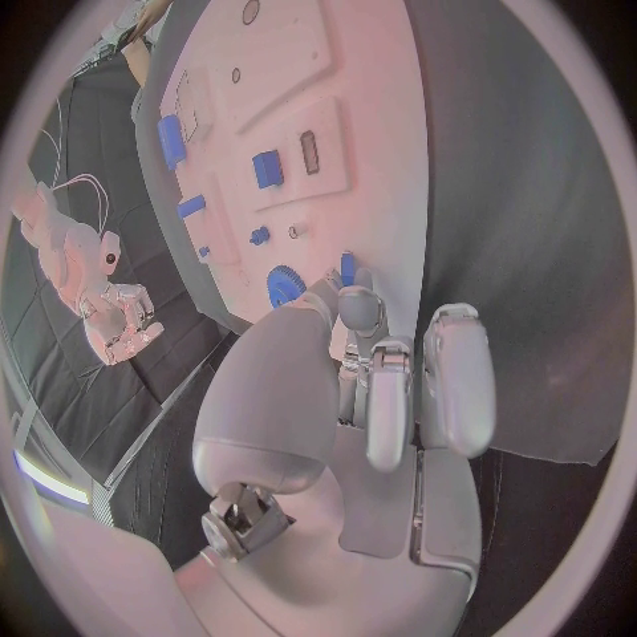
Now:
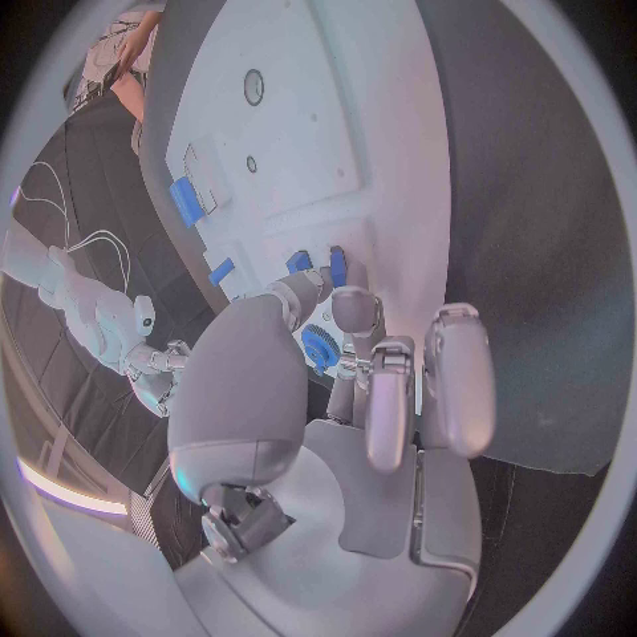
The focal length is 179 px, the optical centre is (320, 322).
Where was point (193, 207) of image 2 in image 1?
[175, 142]
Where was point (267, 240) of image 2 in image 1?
[240, 160]
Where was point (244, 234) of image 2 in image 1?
[220, 162]
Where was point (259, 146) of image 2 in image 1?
[246, 58]
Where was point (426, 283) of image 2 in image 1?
[406, 165]
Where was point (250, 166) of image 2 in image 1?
[234, 78]
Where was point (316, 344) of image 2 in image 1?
[284, 287]
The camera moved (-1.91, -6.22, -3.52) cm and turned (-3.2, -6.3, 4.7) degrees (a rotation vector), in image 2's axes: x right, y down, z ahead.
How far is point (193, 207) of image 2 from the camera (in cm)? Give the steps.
Same point in image 1: (175, 142)
Lens distortion: too large to triangulate
Depth by eye ≈ 20.7 cm
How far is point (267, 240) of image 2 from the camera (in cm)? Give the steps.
Same point in image 1: (240, 160)
Lens distortion: too large to triangulate
Depth by eye ≈ 17.8 cm
